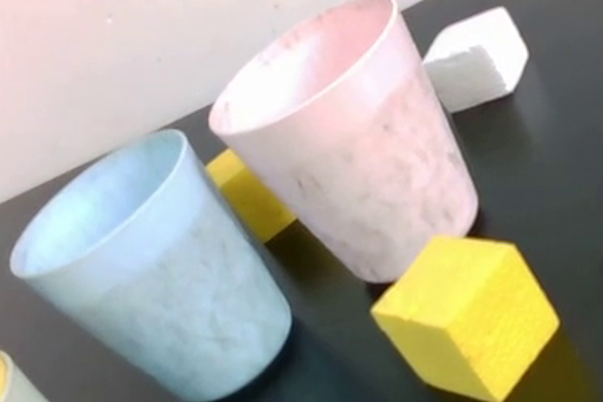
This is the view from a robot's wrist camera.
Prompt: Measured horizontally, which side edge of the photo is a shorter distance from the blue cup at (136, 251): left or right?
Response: Left

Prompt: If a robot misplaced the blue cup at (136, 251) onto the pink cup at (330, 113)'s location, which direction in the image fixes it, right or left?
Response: Left

